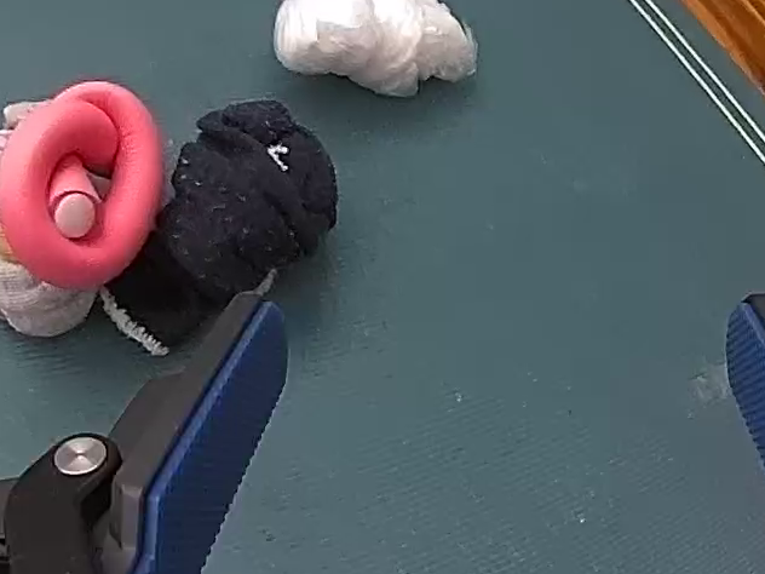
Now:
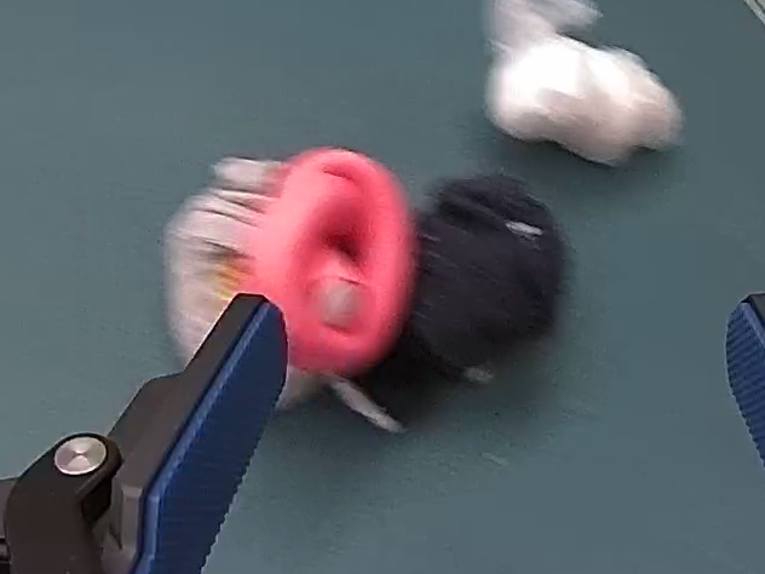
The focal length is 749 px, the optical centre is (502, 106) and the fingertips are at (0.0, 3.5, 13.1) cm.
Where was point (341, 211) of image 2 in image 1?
[83, 132]
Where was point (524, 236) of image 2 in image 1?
[276, 157]
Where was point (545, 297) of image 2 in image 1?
[298, 215]
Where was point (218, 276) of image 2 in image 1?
out of view
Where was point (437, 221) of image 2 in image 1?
[196, 146]
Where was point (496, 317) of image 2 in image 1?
[245, 235]
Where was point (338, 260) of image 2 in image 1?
[79, 178]
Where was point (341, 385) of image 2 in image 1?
[108, 307]
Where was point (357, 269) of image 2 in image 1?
[99, 187]
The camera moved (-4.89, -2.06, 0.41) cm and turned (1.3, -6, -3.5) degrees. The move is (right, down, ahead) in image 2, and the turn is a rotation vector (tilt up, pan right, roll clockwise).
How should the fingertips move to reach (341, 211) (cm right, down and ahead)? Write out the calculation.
In image 1: (83, 132)
Lens distortion: too large to triangulate
Depth by eye: about 17.7 cm
Right of the camera = (x - centre x) * depth / focal length = (341 - 502) * 17.7 / 749 = -3.8 cm
Down from the camera = (y - centre y) * depth / focal length = (211 - 106) * 17.7 / 749 = 2.5 cm
From the fingertips = (right, down, depth) - fingertips = (-3.8, 2.5, 17.7) - (0.0, 3.5, 13.1) = (-3.8, -1.0, 4.6) cm
Between the fingers? no
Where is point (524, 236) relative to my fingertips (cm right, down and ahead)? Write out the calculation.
In image 1: (276, 157)
Lens distortion: small
Without the rotation = (276, 157) rotated by (-1.3, 6, 3.5) degrees = (356, 161)
Disparity in x = 356 - 524 = -168 px
Pixels from centre = 356 - 502 = -146 px
Depth = (focal length * move right - pixels from centre * move ahead) / disparity = (749 * (-4.89) - (-146) * 0.41) / (-168) = (-3662.61 - (-59.86)) / (-168) = -3602.75 / (-168) = 21.4 cm
Right of the camera = (x - centre x) * depth / focal length = (524 - 502) * 21.4 / 749 = 0.6 cm
Down from the camera = (y - centre y) * depth / focal length = (236 - 106) * 21.4 / 749 = 3.7 cm
From the fingertips = (right, down, depth) - fingertips = (0.6, 3.7, 21.4) - (0.0, 3.5, 13.1) = (0.6, 0.2, 8.3) cm
Between the fingers? no
